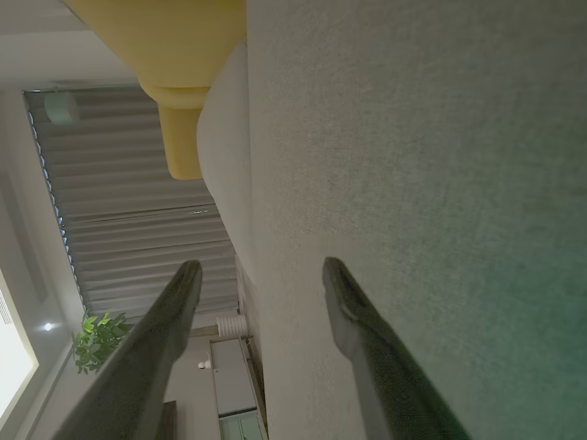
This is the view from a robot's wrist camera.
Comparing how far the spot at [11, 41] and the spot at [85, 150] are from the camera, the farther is the spot at [85, 150].
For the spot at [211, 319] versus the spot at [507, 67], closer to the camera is the spot at [507, 67].
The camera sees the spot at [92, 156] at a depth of 3.17 m.
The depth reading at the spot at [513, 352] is 0.09 m.
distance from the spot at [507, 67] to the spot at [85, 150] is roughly 3.92 m
